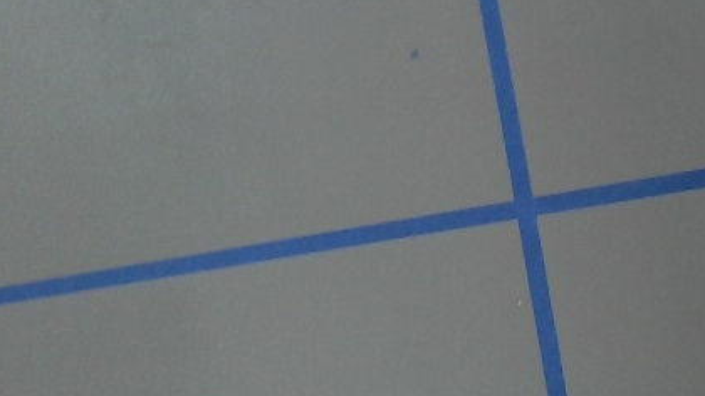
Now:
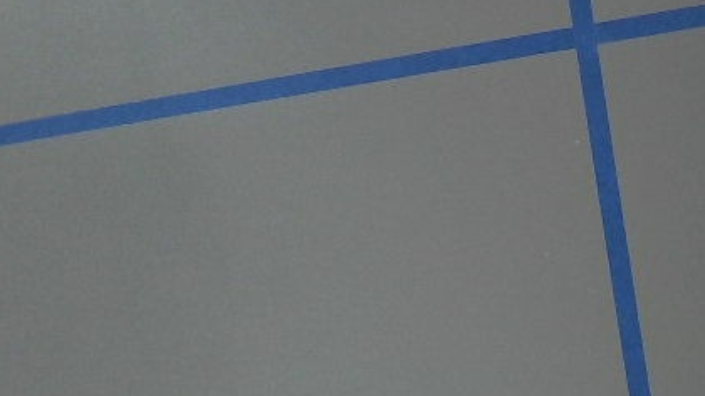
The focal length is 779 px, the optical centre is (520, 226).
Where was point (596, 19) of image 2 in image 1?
[535, 194]
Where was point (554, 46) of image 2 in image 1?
[498, 217]
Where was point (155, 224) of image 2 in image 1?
[148, 374]
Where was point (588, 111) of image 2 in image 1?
[528, 275]
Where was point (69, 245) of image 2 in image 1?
[73, 393]
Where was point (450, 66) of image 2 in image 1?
[406, 235]
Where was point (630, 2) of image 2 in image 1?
[564, 178]
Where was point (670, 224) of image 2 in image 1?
[604, 375]
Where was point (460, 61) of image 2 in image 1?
[415, 230]
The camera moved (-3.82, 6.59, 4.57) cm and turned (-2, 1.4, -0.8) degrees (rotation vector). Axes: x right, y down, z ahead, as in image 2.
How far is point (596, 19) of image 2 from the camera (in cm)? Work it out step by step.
Same point in image 1: (535, 194)
Lens distortion: small
With the camera's turn undone = (535, 194) rotated by (2, -1.4, 0.8) degrees = (517, 167)
Disparity in y = 167 - 19 = 148 px
Pixels from centre = 167 - 226 = -59 px
Depth = (focal length × move down - pixels from centre × move ahead) / disparity = (779 × 6.59 - (-59) × 4.57) / 148 = (5133.61 - (-269.63)) / 148 = 5403.24 / 148 = 36.5 cm
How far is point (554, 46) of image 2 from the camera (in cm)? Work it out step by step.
Same point in image 1: (498, 217)
Lens distortion: small
With the camera's turn undone = (498, 217) rotated by (2, -1.4, 0.8) degrees = (479, 189)
Disparity in y = 189 - 46 = 143 px
Pixels from centre = 189 - 226 = -37 px
Depth = (focal length × move down - pixels from centre × move ahead) / disparity = (779 × 6.59 - (-37) × 4.57) / 143 = (5133.61 - (-169.09)) / 143 = 5302.7 / 143 = 37.1 cm
